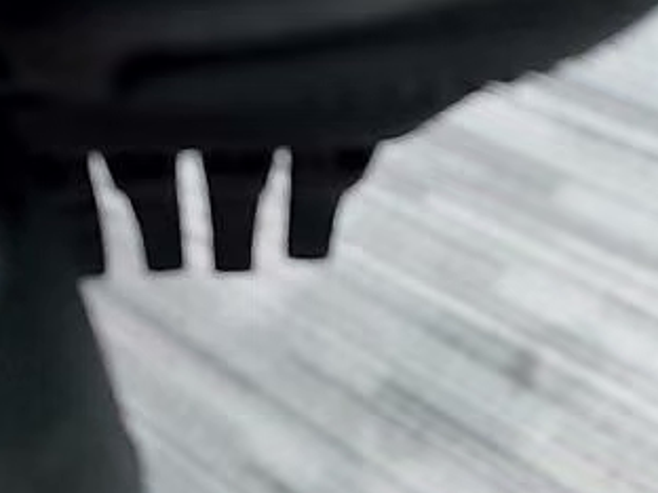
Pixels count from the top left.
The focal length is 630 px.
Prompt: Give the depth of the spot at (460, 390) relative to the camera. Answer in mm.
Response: That's 579 millimetres.

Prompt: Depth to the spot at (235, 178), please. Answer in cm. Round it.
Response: 10 centimetres, roughly.

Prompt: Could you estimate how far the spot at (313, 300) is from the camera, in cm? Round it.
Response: 61 centimetres, roughly.

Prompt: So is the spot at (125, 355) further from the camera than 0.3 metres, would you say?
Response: Yes.

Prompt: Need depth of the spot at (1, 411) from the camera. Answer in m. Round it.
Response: 0.06 metres.

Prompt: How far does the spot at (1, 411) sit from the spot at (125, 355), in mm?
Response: It comes to 575 millimetres.

